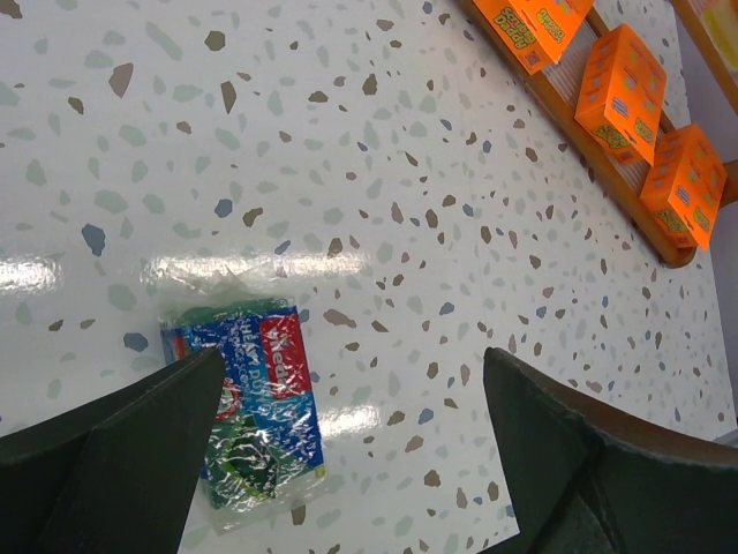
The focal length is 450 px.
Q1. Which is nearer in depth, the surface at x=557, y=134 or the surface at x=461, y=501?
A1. the surface at x=461, y=501

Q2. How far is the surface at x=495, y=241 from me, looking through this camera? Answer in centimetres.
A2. about 48.0 centimetres

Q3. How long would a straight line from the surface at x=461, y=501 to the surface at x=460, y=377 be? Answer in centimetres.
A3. about 11.5 centimetres

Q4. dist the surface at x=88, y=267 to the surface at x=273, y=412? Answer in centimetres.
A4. about 15.5 centimetres

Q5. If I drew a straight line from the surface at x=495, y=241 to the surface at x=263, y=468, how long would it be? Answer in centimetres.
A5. about 32.4 centimetres

